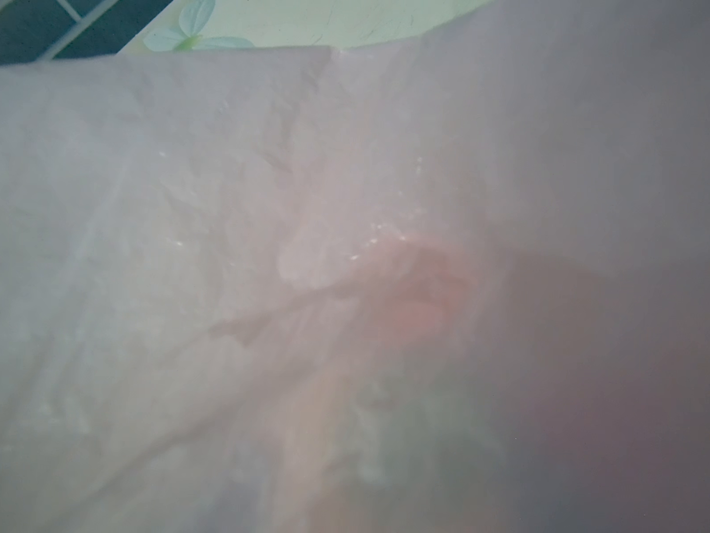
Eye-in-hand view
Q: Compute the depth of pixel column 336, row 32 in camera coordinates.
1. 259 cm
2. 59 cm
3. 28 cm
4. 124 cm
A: 3. 28 cm
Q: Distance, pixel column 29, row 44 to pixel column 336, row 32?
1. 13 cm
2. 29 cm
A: 2. 29 cm
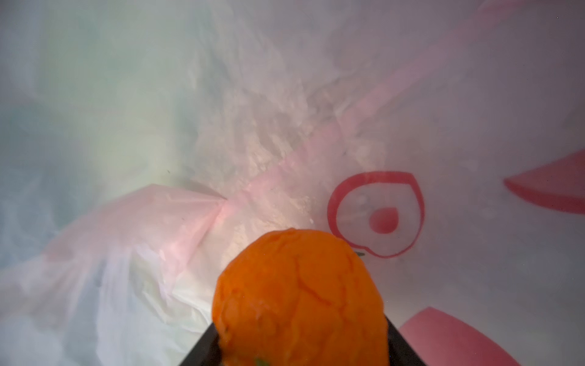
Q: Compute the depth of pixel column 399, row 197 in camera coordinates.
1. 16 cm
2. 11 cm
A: 2. 11 cm
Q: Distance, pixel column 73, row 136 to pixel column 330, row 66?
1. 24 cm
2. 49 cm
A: 1. 24 cm
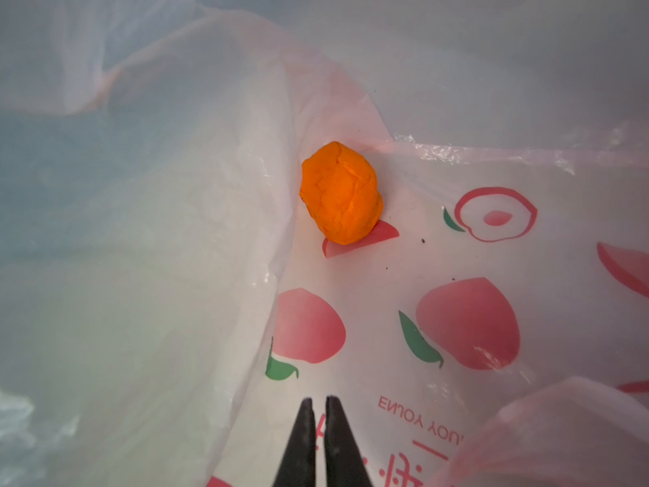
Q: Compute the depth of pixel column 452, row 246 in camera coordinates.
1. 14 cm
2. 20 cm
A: 2. 20 cm
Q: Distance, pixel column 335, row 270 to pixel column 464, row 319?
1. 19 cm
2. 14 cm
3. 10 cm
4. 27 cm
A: 3. 10 cm
